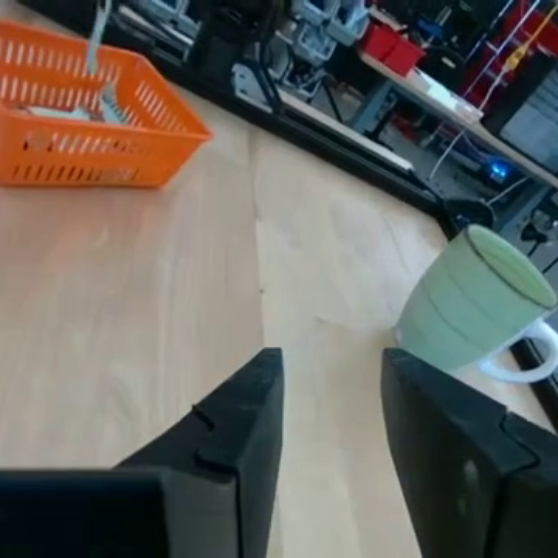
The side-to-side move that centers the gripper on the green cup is 12.9 centimeters to the right.
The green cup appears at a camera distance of 34.7 centimeters.
